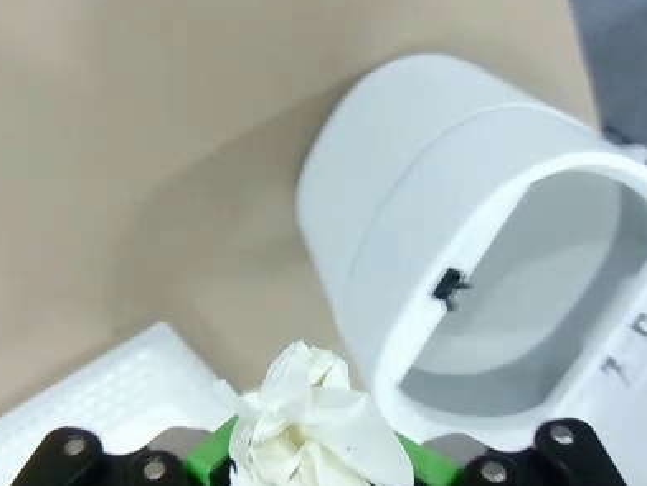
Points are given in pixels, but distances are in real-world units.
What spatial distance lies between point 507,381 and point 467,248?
0.11 m

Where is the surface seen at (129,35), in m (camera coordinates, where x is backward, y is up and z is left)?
(-0.248, 0.092, 0.087)

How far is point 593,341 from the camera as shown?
0.24 metres

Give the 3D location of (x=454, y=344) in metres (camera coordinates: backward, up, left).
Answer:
(-0.294, -0.051, -0.066)

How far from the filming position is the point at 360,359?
21.4cm

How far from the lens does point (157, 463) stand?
0.10m

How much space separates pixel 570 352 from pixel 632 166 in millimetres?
110

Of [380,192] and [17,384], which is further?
[17,384]

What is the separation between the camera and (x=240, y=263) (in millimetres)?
320

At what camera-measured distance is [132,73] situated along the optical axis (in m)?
0.26

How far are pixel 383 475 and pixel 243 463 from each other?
1.05 inches

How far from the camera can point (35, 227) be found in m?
0.28

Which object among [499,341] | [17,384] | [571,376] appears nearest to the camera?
[571,376]

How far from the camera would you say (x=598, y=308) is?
0.25 meters

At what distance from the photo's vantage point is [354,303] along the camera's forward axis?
21.9cm

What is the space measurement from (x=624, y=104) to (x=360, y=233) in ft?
4.86

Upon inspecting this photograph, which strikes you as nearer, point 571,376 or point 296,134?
point 571,376

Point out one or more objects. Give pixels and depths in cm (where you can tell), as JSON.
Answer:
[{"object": "crumpled paper", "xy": [311, 457], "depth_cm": 10.9}, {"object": "white bin", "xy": [499, 253]}]
